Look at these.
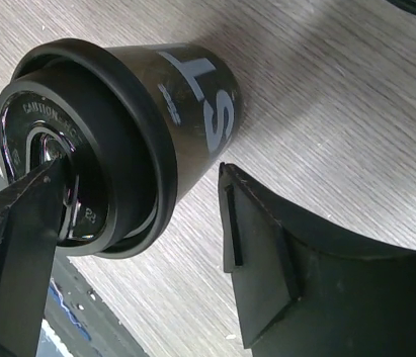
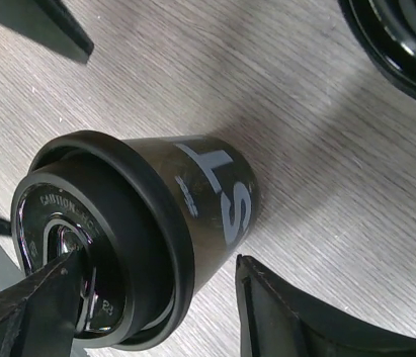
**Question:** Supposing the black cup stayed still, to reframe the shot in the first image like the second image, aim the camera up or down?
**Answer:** Up

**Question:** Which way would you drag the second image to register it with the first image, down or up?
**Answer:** Up

